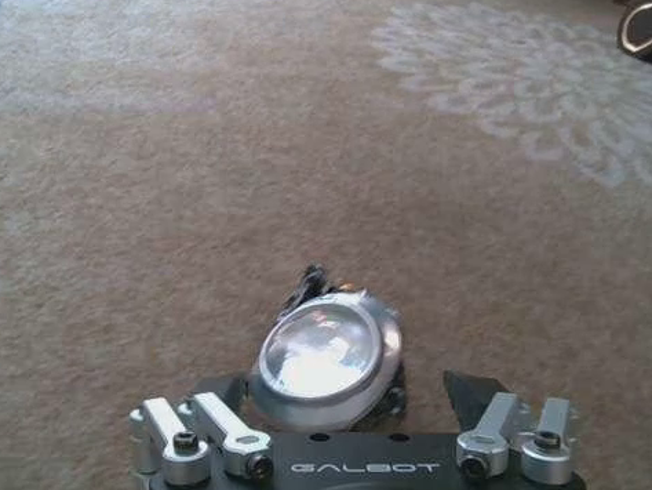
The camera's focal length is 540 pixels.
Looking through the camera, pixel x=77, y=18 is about 517 mm away.
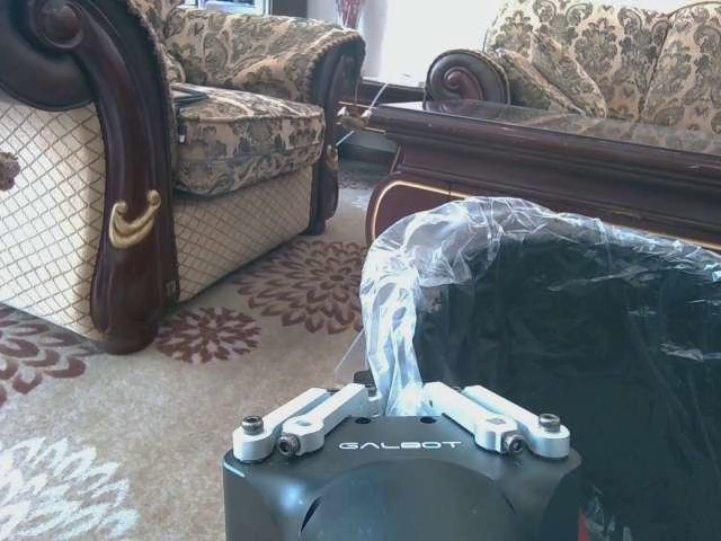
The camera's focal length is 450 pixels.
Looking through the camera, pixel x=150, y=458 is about 645 mm away.
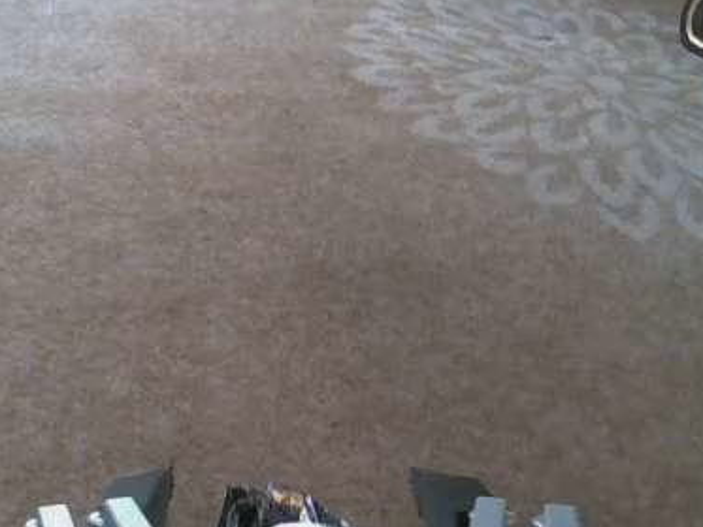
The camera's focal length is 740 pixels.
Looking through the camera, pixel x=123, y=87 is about 513 mm away.
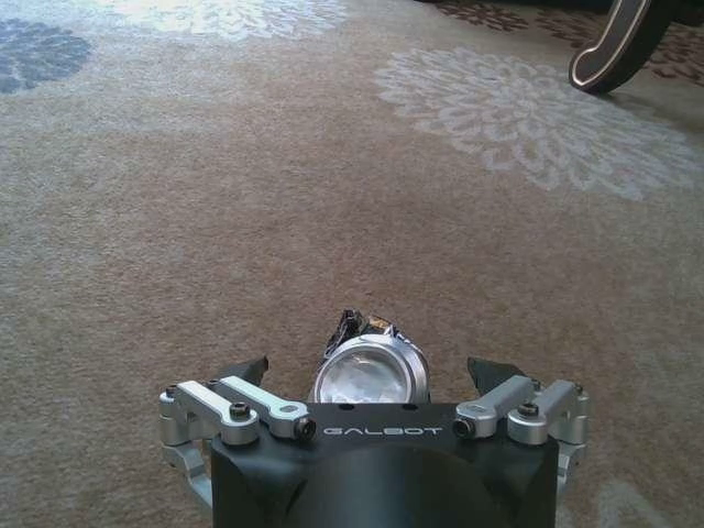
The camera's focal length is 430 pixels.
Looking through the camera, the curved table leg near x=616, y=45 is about 618 mm away.
